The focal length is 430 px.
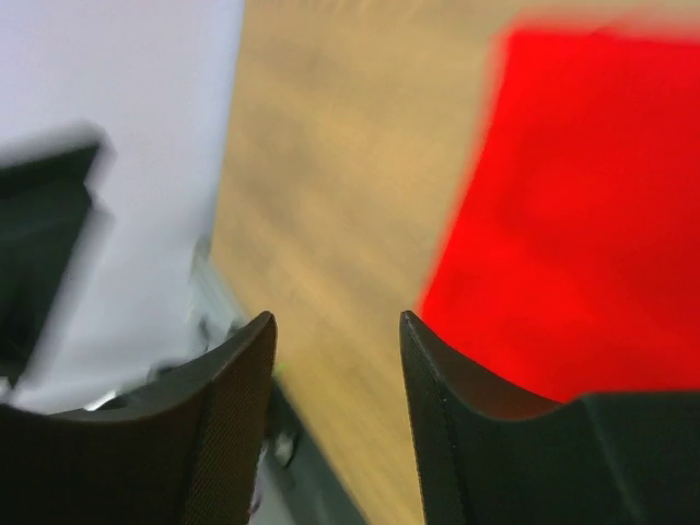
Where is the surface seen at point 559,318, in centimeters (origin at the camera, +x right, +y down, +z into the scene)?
(9.7, 2.5, 20.1)

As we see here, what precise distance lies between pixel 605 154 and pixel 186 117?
1.819 ft

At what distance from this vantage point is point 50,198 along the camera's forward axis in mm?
173

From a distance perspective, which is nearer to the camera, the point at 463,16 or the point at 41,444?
the point at 41,444

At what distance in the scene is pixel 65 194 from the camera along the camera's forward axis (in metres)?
0.175

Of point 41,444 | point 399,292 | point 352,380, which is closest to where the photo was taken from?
point 41,444

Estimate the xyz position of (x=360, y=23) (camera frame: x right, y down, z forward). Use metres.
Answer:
(0.006, -0.190, 0.336)

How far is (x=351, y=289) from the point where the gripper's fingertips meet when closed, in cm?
22.1

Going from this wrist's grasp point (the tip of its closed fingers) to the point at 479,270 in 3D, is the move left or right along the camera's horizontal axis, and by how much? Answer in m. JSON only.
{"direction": "right", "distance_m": 0.075}

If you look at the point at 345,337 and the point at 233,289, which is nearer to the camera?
the point at 345,337

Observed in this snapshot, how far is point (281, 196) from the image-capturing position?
45.9cm

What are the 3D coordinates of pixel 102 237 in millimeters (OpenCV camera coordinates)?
(-366, -39, 621)

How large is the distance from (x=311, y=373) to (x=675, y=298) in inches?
13.05

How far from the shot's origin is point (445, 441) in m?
0.073

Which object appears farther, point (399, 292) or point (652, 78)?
point (399, 292)

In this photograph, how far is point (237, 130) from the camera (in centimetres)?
54.3

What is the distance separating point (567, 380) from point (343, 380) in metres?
0.223

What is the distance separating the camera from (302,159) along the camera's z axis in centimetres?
42.0

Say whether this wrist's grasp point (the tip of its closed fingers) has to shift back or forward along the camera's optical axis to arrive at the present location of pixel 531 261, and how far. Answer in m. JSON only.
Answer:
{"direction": "forward", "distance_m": 0.061}

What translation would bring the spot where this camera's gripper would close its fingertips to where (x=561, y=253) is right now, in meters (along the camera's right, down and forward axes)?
(0.103, -0.025, 0.049)

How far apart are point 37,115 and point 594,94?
583 millimetres

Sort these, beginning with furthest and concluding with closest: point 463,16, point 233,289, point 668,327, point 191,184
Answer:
point 191,184 → point 233,289 → point 463,16 → point 668,327

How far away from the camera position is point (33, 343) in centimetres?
18.6

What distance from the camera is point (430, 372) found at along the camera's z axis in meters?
0.091

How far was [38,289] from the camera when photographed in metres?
0.184

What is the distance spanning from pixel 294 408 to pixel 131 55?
465mm

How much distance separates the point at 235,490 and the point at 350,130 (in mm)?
306
